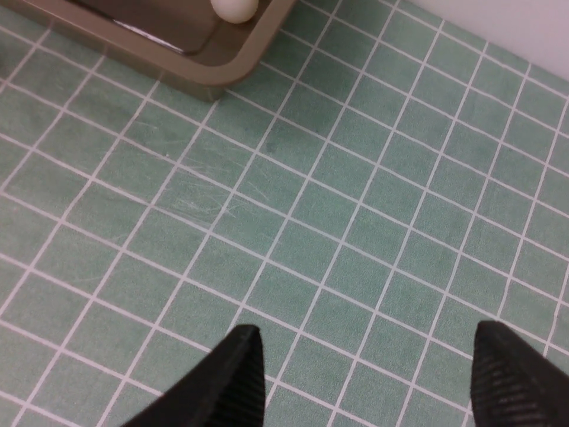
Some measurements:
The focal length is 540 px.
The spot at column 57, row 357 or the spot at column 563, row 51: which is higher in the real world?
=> spot at column 563, row 51
